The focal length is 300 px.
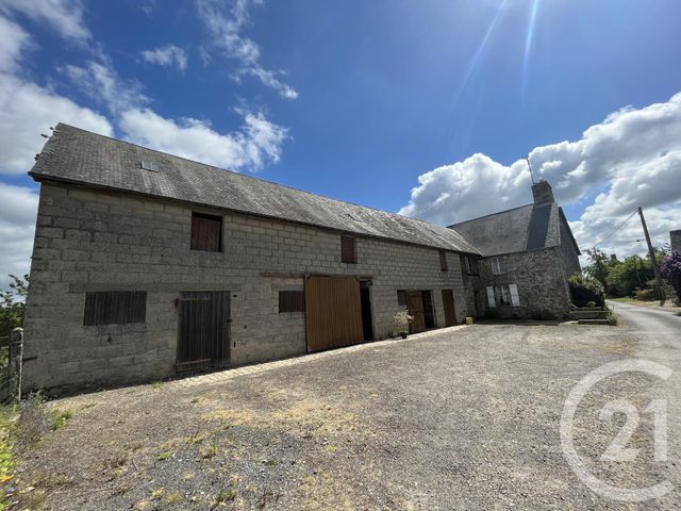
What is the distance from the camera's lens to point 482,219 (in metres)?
23.7

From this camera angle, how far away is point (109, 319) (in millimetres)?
6797

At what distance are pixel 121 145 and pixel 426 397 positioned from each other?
11819 millimetres

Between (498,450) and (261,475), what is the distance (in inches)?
100

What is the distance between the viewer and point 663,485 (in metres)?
2.57

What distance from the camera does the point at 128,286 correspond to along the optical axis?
23.4 ft

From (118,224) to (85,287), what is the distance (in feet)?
5.33

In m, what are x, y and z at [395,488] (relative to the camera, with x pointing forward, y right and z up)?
(2.74, 0.50, -2.12)

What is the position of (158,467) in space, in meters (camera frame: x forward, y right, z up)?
(3.20, -1.95, -2.27)

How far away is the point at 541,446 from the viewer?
333cm

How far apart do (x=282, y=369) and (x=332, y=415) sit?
3663 millimetres

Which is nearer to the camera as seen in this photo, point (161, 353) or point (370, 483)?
point (370, 483)

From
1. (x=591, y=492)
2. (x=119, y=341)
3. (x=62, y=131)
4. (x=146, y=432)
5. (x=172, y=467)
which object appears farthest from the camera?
(x=62, y=131)

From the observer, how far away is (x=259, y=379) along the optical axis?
693 centimetres

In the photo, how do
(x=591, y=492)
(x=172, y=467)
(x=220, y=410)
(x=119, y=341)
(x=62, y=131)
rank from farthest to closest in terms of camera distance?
(x=62, y=131) > (x=119, y=341) > (x=220, y=410) > (x=172, y=467) > (x=591, y=492)

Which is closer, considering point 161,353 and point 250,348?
point 161,353

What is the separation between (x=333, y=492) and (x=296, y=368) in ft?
17.6

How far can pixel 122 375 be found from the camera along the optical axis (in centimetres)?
682

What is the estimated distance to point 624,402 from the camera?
14.6 feet

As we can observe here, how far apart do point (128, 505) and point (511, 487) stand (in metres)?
3.37

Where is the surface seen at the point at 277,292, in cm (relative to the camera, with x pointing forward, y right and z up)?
(984, -208, -120)

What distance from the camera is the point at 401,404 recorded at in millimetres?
4883
